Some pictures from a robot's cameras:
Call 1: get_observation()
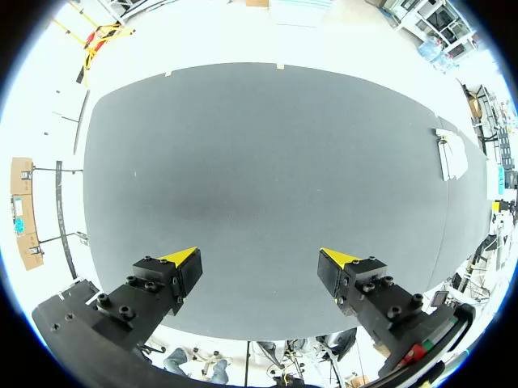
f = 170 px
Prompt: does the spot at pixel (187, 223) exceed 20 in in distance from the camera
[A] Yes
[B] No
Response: [B]

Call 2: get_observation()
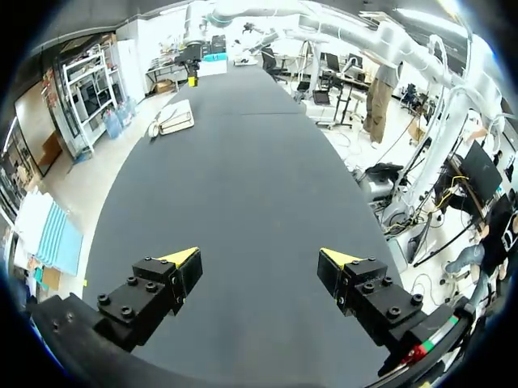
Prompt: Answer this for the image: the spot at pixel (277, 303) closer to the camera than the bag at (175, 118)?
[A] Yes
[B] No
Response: [A]

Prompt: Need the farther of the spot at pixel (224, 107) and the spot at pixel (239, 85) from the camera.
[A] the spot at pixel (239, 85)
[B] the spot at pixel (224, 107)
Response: [A]

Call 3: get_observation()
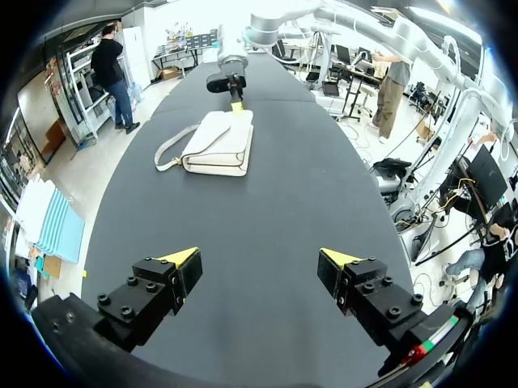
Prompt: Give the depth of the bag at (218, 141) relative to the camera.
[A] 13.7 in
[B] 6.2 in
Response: [A]

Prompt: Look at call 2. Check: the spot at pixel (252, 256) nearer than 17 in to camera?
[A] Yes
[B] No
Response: [A]

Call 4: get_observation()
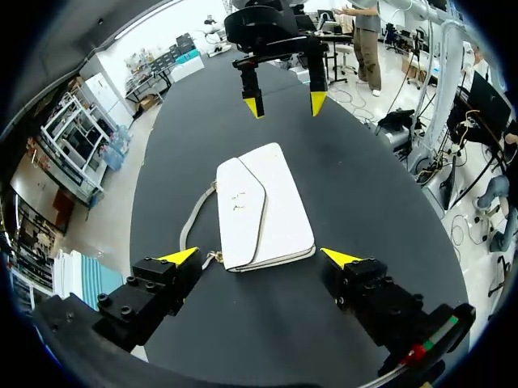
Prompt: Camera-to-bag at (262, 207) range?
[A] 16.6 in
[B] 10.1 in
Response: [B]

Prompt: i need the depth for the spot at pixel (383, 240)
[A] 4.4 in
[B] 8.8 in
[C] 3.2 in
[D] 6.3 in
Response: [B]

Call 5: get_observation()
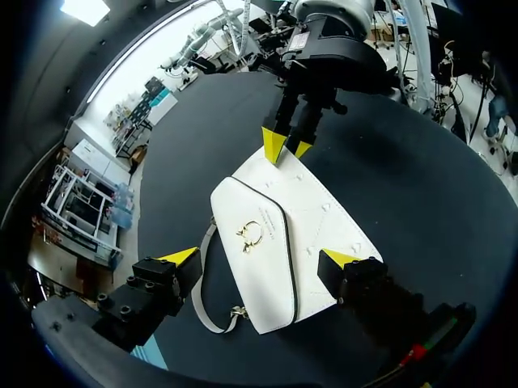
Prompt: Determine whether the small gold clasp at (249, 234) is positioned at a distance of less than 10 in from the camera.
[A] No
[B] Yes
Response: [B]

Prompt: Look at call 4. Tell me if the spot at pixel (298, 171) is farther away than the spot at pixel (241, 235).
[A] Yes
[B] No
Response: [A]

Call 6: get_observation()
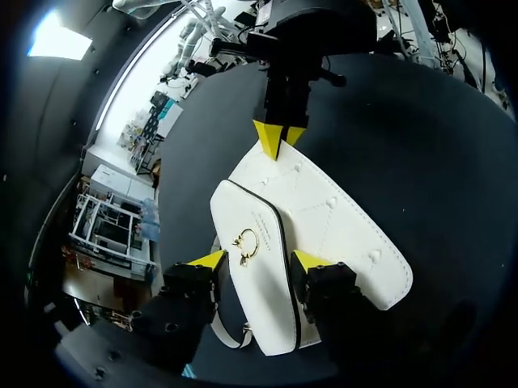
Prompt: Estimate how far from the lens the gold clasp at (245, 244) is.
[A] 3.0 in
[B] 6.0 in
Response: [B]

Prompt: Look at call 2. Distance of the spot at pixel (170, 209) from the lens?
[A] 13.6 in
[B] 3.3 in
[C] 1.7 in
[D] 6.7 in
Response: [A]

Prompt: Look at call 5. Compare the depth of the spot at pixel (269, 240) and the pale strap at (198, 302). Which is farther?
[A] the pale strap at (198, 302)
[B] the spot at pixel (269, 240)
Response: [A]

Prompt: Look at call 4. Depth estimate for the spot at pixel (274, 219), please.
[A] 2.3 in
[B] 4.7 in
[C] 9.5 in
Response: [C]

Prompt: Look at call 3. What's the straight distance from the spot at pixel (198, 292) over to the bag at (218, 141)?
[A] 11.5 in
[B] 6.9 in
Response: [A]

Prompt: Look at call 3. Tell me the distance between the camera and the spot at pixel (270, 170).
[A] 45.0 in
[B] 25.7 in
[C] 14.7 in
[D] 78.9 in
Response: [C]

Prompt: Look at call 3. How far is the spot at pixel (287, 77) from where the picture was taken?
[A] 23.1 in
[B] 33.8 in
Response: [B]

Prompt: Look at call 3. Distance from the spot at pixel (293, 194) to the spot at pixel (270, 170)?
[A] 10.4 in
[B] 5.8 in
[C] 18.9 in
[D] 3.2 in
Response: [D]

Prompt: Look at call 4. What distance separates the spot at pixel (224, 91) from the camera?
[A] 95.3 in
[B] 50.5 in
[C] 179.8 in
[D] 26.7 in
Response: [D]

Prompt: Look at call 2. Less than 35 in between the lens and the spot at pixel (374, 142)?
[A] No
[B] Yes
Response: [A]

